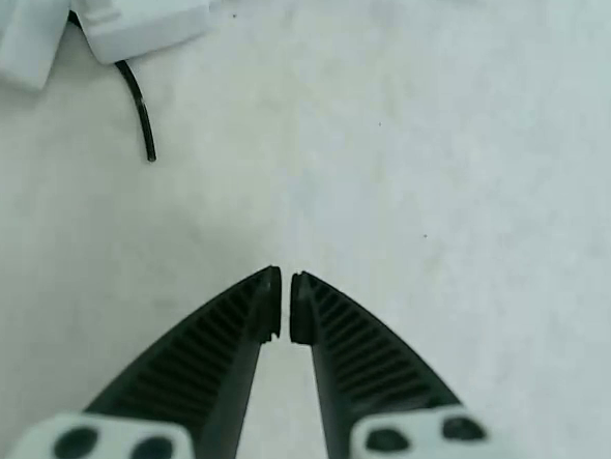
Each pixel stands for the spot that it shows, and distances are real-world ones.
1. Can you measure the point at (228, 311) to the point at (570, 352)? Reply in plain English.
The point at (228, 311) and the point at (570, 352) sit about 5.1 inches from each other.
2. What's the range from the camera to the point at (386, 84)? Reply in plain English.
The estimated depth of the point at (386, 84) from the camera is 7.9 inches.
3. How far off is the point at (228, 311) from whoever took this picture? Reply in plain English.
The point at (228, 311) has a depth from the camera of 4.6 inches.
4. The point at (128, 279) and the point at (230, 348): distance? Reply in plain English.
The 3D distance between the point at (128, 279) and the point at (230, 348) comes to 3.6 inches.
